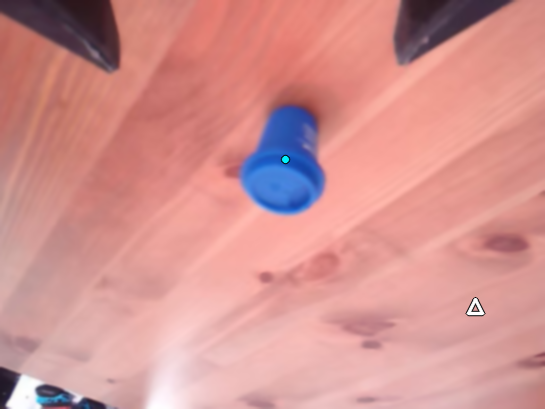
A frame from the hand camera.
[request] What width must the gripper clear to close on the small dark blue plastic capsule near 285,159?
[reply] Roughly 3.1 centimeters.
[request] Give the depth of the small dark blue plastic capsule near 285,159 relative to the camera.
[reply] Roughly 20.8 centimeters.
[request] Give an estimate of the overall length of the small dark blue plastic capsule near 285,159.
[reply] Roughly 4.9 centimeters.
